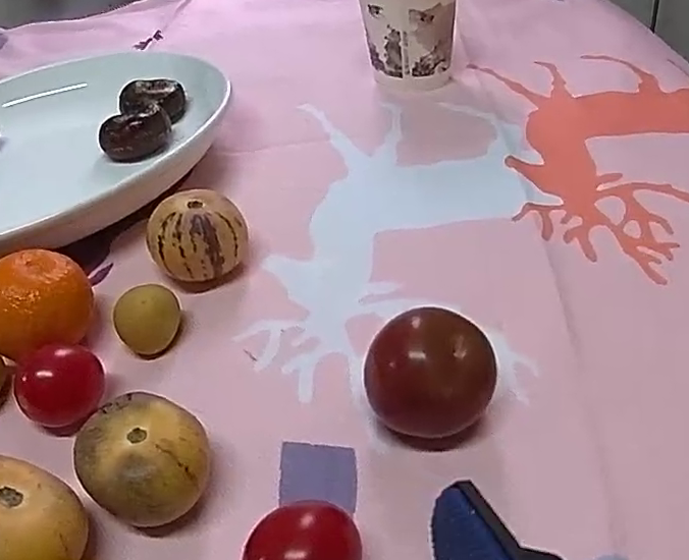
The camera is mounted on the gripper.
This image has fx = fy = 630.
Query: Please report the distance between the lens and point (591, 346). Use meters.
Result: 0.214 meters
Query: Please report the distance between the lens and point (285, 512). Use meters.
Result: 0.150 meters
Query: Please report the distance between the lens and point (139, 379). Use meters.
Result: 0.219 meters
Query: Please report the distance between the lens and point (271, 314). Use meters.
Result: 0.242 meters
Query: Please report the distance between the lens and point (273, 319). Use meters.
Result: 0.240 meters
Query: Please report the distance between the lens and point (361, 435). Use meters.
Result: 0.197 meters
